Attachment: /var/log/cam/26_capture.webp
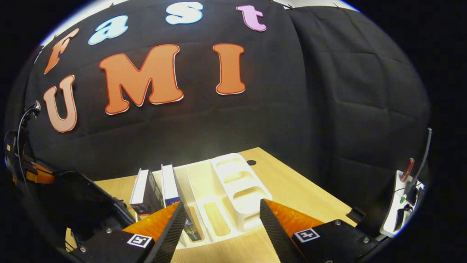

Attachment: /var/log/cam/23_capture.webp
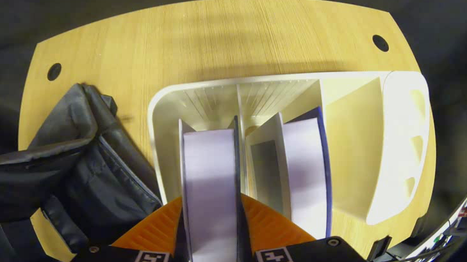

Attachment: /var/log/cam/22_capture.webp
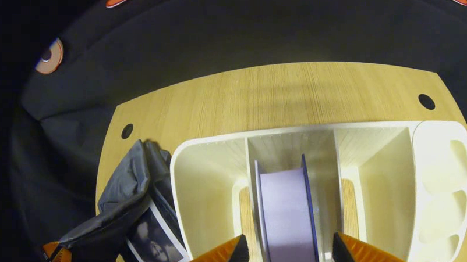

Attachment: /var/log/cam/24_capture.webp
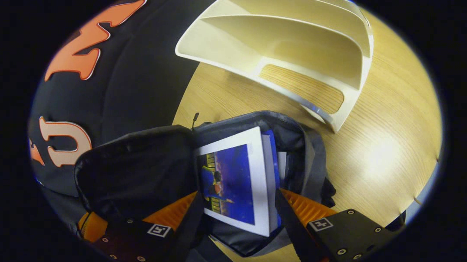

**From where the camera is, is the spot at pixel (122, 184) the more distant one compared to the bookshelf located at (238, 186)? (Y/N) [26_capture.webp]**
Y

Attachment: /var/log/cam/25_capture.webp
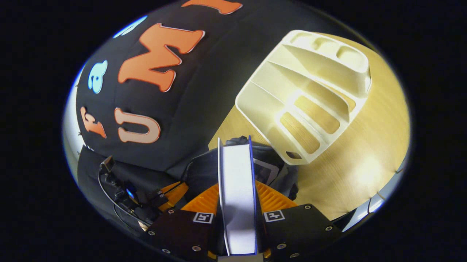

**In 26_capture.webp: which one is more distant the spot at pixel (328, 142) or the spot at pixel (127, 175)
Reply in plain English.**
The spot at pixel (328, 142), by depth.

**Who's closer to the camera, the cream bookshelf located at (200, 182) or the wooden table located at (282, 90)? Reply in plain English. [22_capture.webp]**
The cream bookshelf, it seems.

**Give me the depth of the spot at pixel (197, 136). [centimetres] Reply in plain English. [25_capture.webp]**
Around 71.9 centimeters.

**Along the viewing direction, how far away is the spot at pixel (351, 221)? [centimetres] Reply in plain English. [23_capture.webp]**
33.7 centimeters, roughly.

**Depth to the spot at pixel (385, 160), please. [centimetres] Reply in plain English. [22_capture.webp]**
About 16.5 centimeters from the camera.

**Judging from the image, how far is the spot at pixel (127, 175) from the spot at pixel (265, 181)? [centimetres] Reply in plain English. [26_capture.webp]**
Somewhere around 69.0 centimeters.

